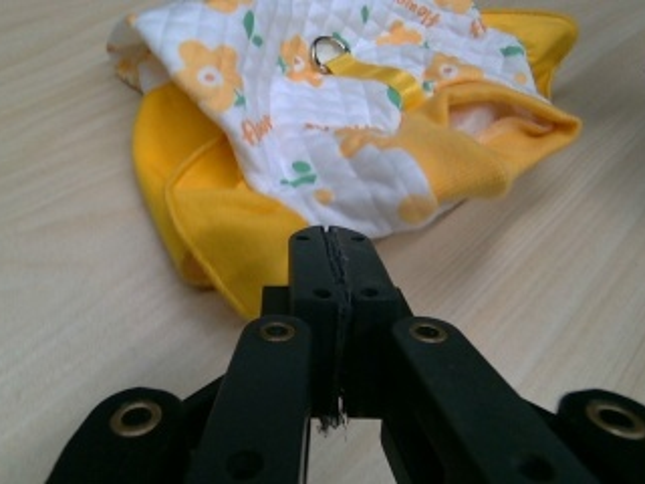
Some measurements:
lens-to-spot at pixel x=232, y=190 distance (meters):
0.157
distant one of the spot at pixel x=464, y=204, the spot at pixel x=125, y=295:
spot at pixel x=464, y=204
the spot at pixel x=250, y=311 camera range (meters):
0.141
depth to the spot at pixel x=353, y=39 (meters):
0.226
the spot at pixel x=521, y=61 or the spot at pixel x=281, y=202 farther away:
spot at pixel x=521, y=61
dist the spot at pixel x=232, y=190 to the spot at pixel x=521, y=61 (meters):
0.173
